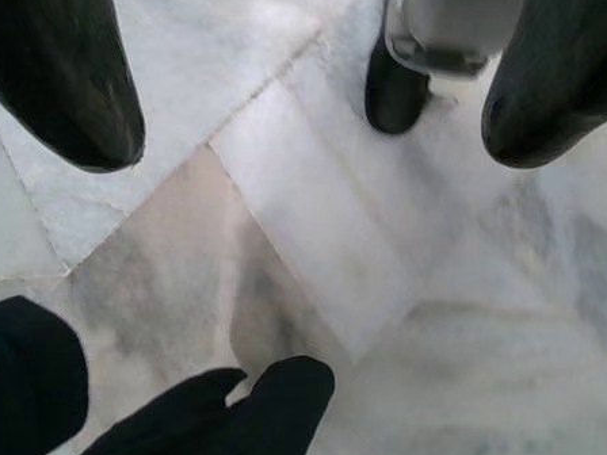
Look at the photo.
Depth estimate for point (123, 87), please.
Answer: 8.9 cm
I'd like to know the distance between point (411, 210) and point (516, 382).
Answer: 23.1 cm
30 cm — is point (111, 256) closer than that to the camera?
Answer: No
